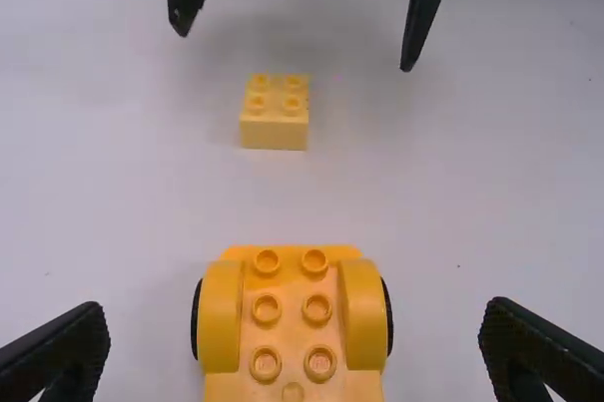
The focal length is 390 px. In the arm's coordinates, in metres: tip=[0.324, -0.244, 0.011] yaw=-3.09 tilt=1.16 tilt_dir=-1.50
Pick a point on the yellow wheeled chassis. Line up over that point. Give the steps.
Yellow wheeled chassis: pixel (295, 366)
Where the gripper would land: (299, 354)
Gap right in the picture ≈ -0.001 m
Gap up in the picture ≈ -0.003 m
Picture right, in the arm's axes = (cos(yaw), sin(yaw)) = (cos(-3.09), sin(-3.09)) = (-0.999, -0.052)
Picture up, in the arm's axes = (-sin(yaw), cos(yaw)) = (0.052, -0.999)
Move = gap right × picture right + gap up × picture up = -0.001 × (-0.999, -0.052) + (-0.003) × (0.052, -0.999) = (0.001, 0.003) m
Goal = tip + move = (0.324, -0.244) + (0.001, 0.003) = (0.325, -0.241) m
Length of the move = √(0.001² + 0.003²) = 0.003 m
Lined up already (within 0.02 m)? 0.003 < 0.02, so yes
